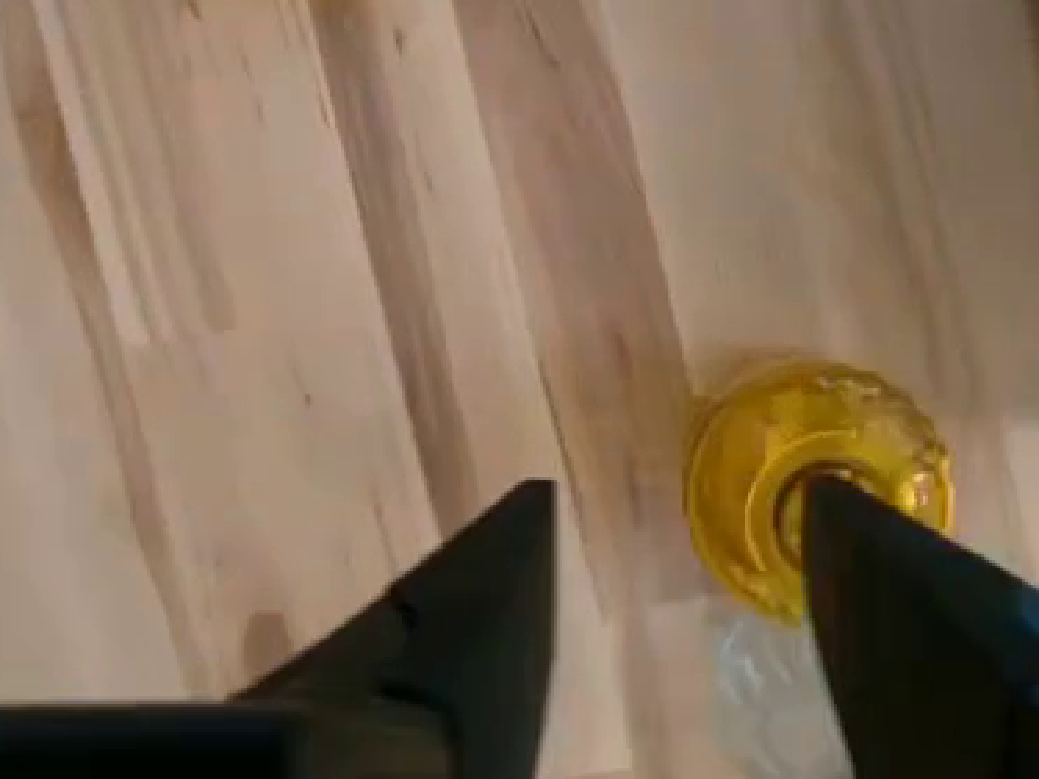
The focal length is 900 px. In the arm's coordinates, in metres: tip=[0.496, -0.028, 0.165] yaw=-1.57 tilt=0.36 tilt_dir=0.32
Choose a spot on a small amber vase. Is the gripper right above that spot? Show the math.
Small amber vase: at (810, 417)
Spot straight below the gripper: (696, 412)
Gap right in the picture: about 0.024 m
Gap up in the picture: about 0.005 m
Picture right, in the arm's axes = (cos(yaw), sin(yaw)) = (cos(-1.57), sin(-1.57)) = (0.001, -1.000)
Picture up, in the arm's axes = (-sin(yaw), cos(yaw)) = (1.000, 0.001)
Move = gap right * picture right + gap up * picture up = 0.024 * (0.001, -1.000) + 0.005 * (1.000, 0.001) = (0.005, -0.024) m
New position = tip + move = (0.496, -0.028) + (0.005, -0.024) = (0.501, -0.052) m
Length of the move = sqrt(0.005^2 + (-0.024)^2) = 0.025 m
Lined up (within 0.02 m)? 0.025 >= 0.02, so no
